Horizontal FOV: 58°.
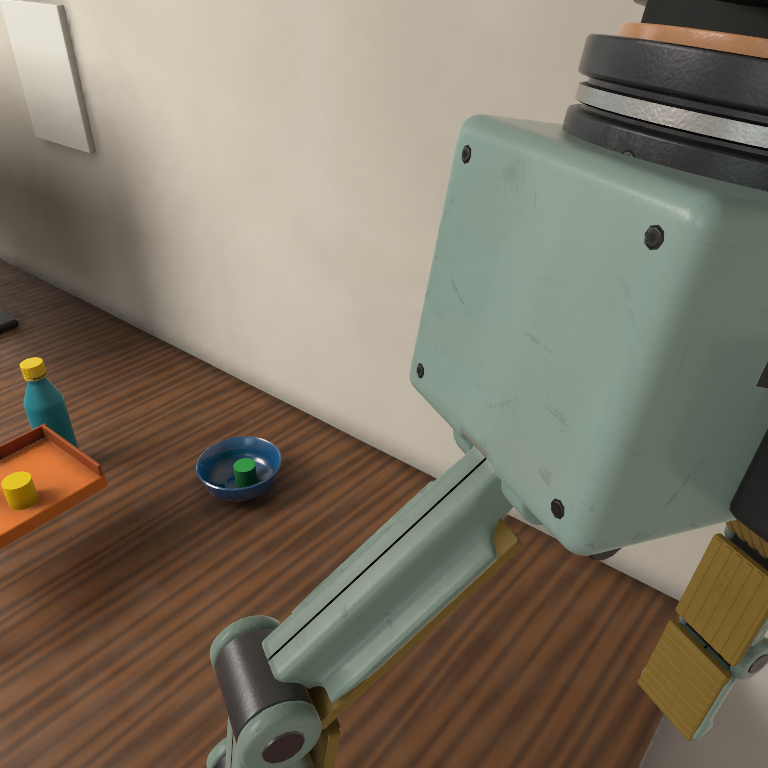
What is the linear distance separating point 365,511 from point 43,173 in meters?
1.07

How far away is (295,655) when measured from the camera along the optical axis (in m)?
0.17

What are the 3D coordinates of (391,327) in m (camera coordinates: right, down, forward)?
(0.011, -0.084, 1.026)

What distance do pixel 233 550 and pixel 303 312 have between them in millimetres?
399

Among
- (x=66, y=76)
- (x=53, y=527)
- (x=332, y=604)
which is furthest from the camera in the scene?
(x=66, y=76)

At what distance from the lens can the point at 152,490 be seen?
1.08 meters

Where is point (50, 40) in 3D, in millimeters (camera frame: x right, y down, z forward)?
(-600, -618, 1237)

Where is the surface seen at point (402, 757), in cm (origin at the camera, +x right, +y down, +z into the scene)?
(2.0, 39.8, 73.2)

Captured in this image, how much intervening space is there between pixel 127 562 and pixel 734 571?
2.825 feet

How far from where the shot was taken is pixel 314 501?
1.06 metres

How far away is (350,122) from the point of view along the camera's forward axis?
2.983 ft

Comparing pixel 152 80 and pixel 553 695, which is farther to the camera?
pixel 152 80

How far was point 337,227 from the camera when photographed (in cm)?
100.7

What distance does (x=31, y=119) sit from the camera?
1.40 meters

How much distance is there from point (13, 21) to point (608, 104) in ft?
4.91

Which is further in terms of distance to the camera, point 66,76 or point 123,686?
point 66,76

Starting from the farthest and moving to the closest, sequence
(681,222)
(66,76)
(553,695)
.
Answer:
(66,76), (553,695), (681,222)

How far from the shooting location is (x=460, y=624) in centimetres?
87.4

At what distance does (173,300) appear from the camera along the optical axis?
138.4 cm

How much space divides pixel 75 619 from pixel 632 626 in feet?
2.33

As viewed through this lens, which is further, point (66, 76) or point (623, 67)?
point (66, 76)

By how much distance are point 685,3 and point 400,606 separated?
149 mm

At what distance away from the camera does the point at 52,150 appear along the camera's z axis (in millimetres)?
1430
